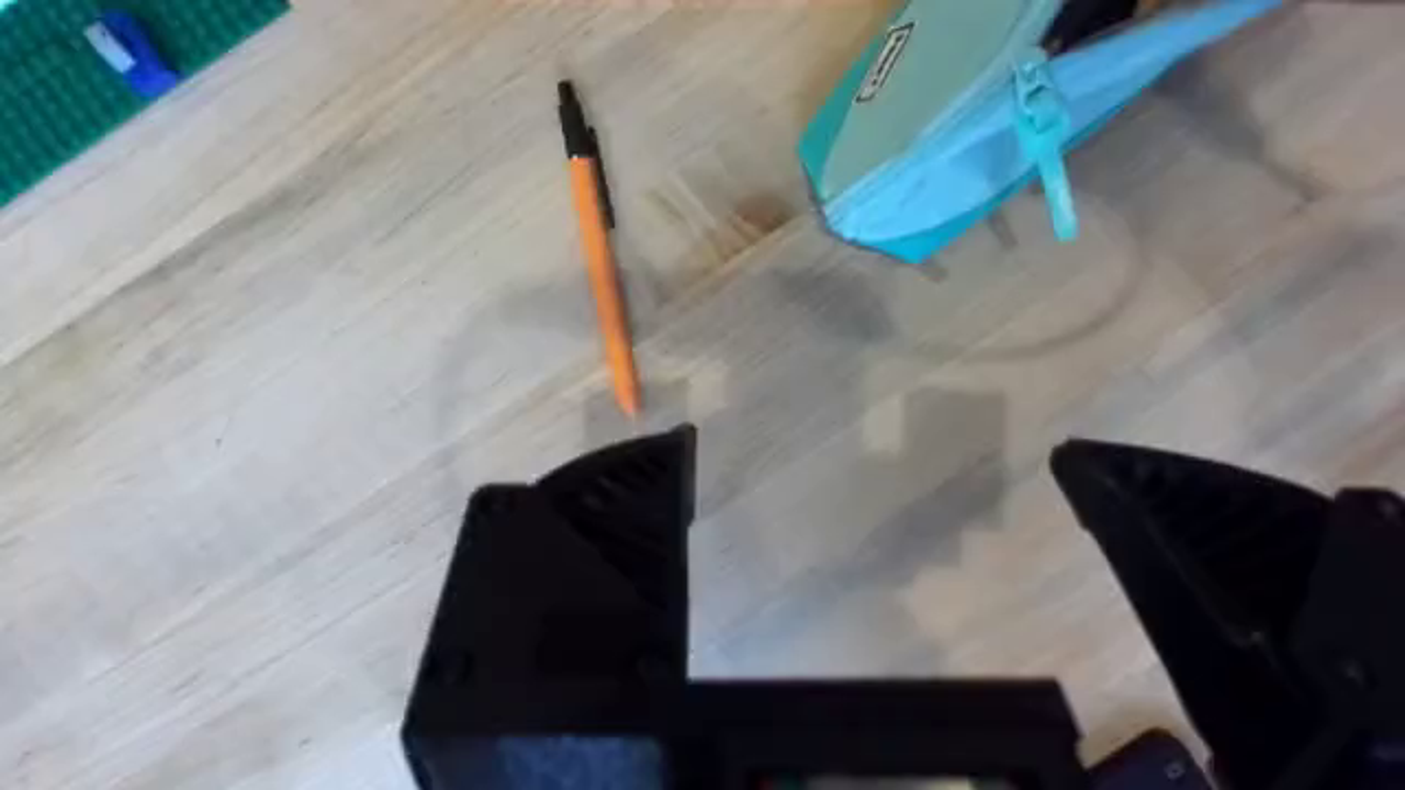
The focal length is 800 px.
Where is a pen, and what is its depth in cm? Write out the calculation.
Position in the image: (582, 145)
Edge pixels: (572, 86), (629, 413)
Size in the image = sqrt((629 - 572)^2 + (413 - 86)^2) = 332 px
Physical size: about 14.4 cm
Distance from the camera = focal length * physical size / size in the image = 800 * 14.4 / 332 = 34.7 cm
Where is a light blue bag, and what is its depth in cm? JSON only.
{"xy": [953, 117], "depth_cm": 26.6}
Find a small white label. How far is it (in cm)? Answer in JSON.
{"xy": [901, 34], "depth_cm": 31.4}
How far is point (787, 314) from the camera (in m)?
0.36
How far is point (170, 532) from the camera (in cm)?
35.7
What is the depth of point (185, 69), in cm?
34.7
